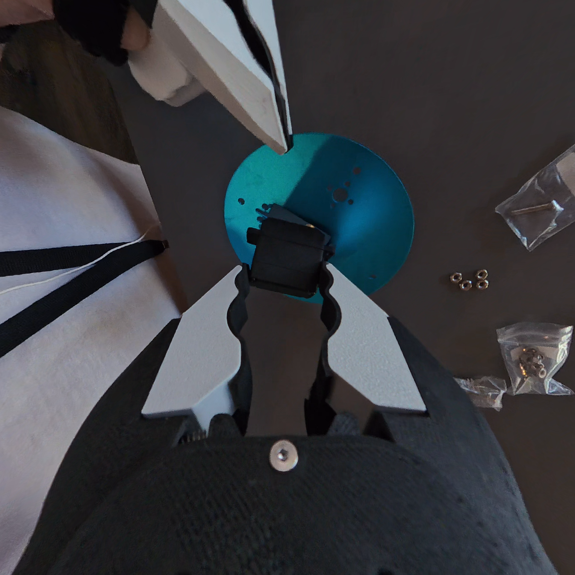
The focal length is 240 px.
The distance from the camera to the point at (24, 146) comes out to 165 millimetres.
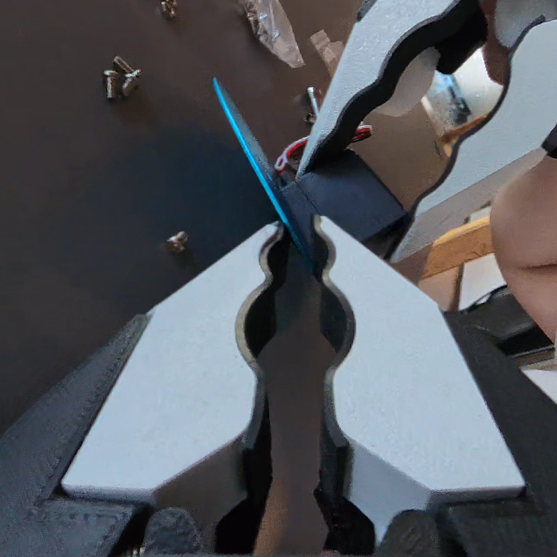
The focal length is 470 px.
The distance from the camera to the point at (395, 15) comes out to 166 millimetres.
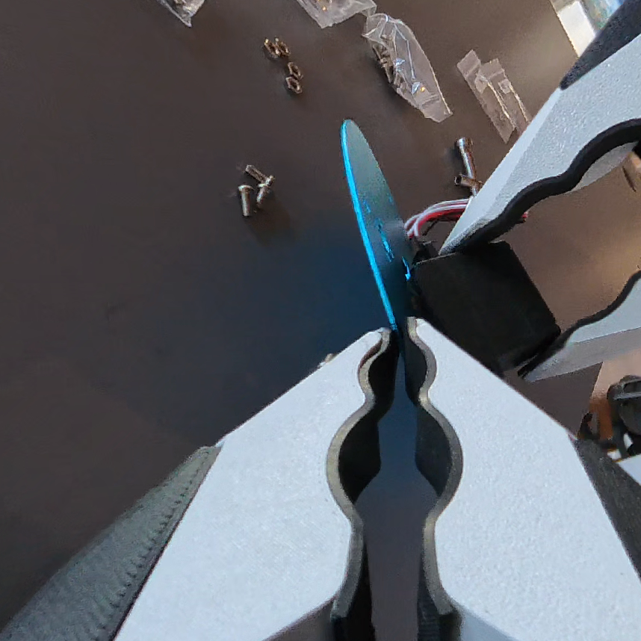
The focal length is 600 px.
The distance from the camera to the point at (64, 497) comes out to 130 millimetres.
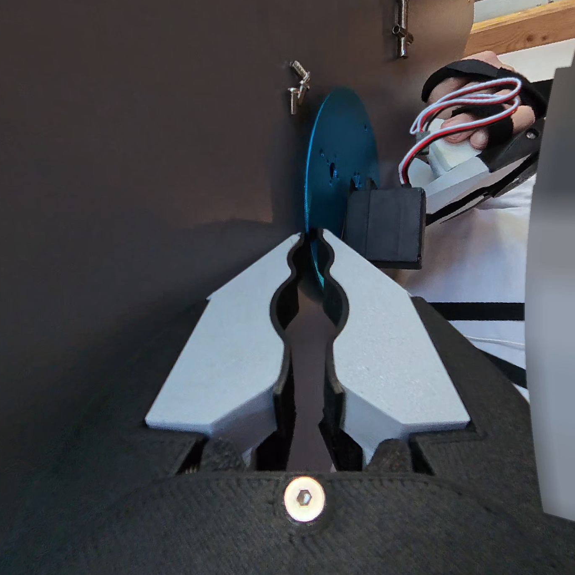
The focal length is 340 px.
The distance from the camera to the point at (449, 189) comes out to 202 millimetres.
